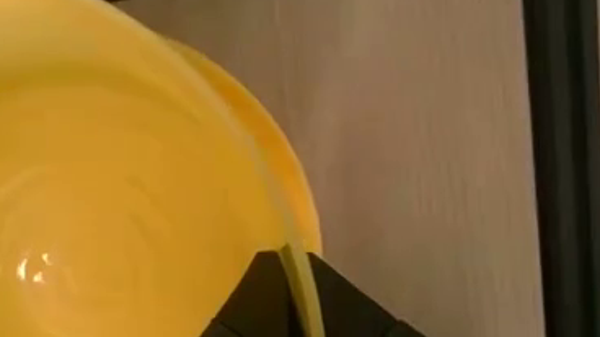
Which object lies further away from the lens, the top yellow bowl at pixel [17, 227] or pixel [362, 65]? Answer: pixel [362, 65]
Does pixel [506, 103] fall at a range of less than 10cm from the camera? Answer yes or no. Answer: no
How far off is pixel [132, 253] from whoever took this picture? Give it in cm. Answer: ~15.5cm
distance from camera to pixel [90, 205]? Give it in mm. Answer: ~154mm
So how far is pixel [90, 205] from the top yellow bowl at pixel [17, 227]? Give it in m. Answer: ~0.026m
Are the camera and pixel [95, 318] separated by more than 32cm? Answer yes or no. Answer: no
